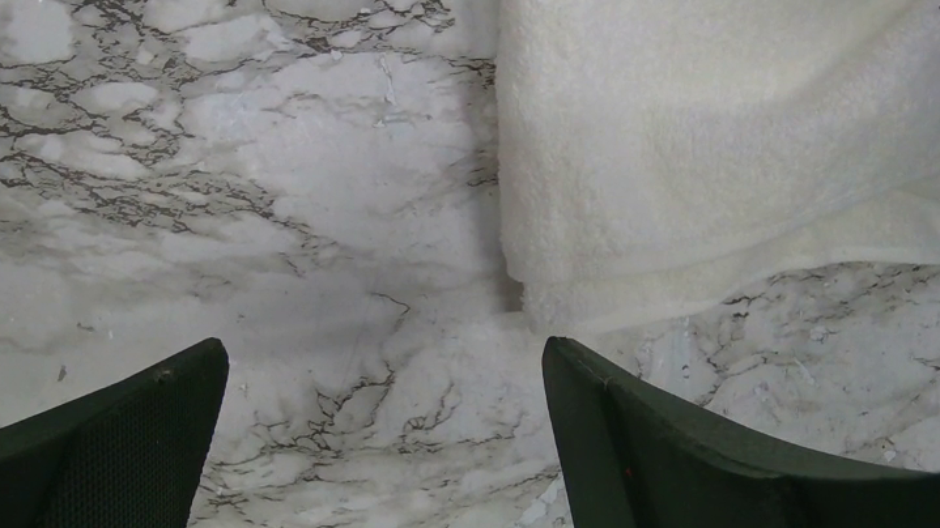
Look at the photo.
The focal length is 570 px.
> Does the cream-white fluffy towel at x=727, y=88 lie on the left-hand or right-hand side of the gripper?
Right
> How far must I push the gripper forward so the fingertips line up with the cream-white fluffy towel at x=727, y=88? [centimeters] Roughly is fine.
9 centimeters
